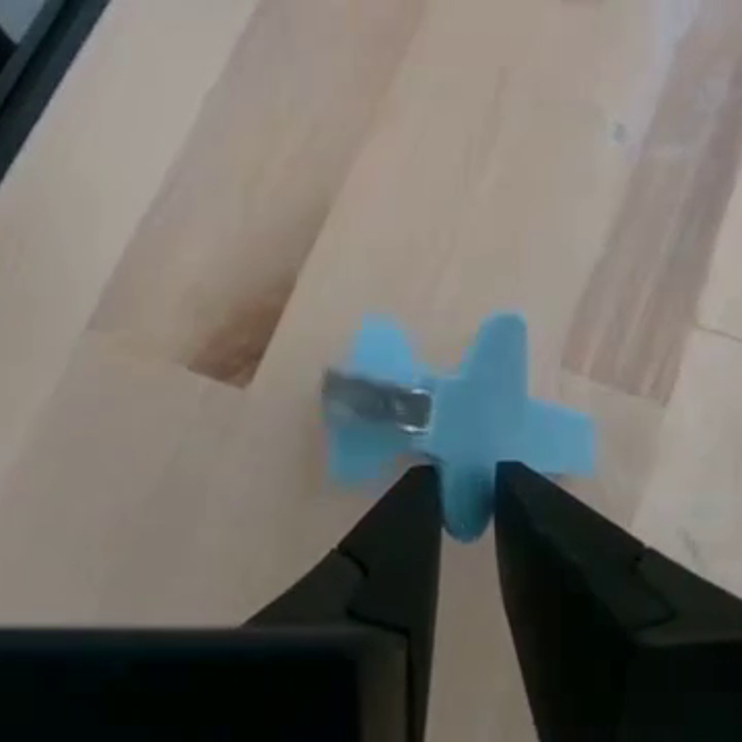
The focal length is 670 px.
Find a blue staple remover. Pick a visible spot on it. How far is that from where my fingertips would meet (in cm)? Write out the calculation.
Where the fingertips would meet: at (461, 486), depth ≈ 10.9 cm
Blue staple remover: at (456, 413), depth ≈ 13.4 cm
Ahead = object depth - fingertip depth = 13.4 - 10.9 = 2.5 cm
Right of the fingertips ≈ 0.1 cm
Down from the fingertips ≈ -1.0 cm
Total distance = √(ahead² + right² + down²) = √(2.5² + 0.1² + (-1.0)²) = 2.7 cm
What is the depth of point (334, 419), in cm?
15.6
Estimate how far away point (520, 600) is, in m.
0.09
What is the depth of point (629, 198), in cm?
17.1
